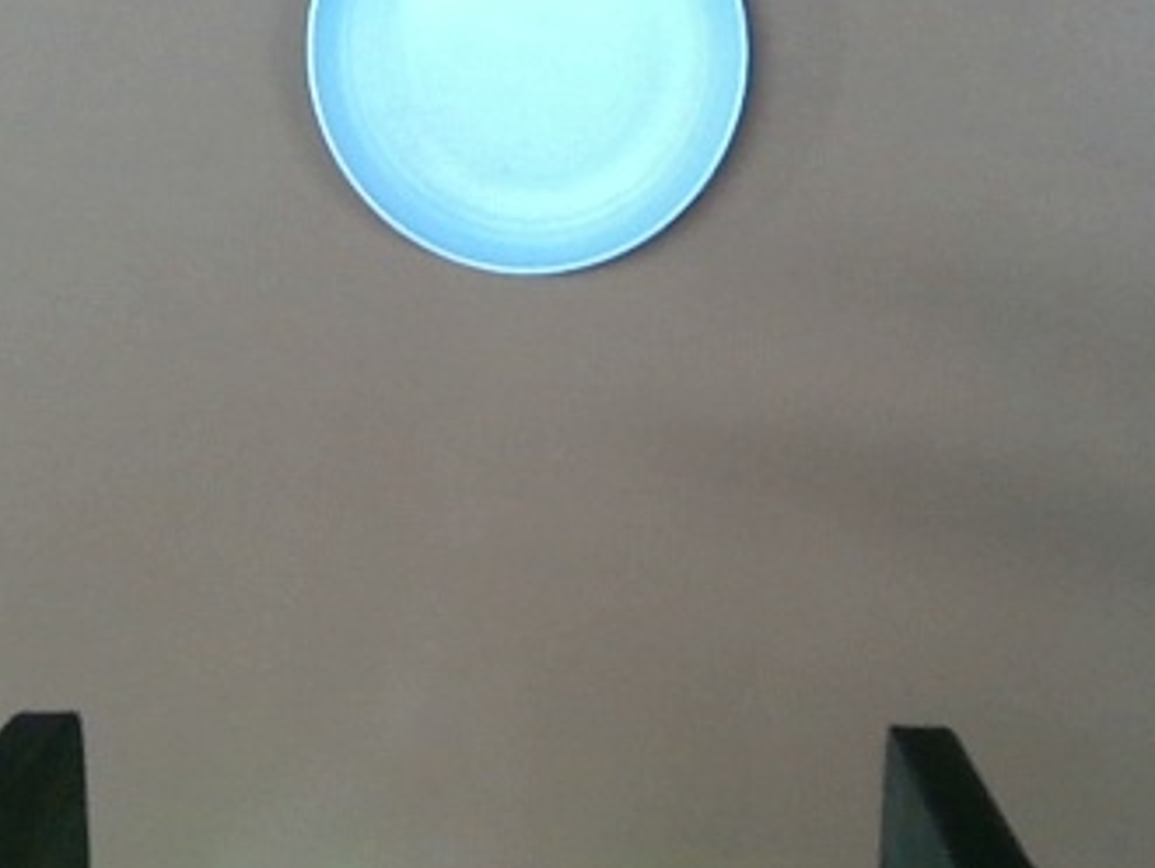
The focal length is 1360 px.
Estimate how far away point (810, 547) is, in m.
0.679
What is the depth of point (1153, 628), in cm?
67.5
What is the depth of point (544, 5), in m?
0.622
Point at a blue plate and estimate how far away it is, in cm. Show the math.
Pixel: (526, 5)
Edges: (309, 49), (747, 49)
Size in pixels = 747 - 309 = 438 px
Actual size ~ 19.9 cm
Depth = focal length * actual size / size in pixels = 1360 * 19.9 / 438 = 61.8 cm
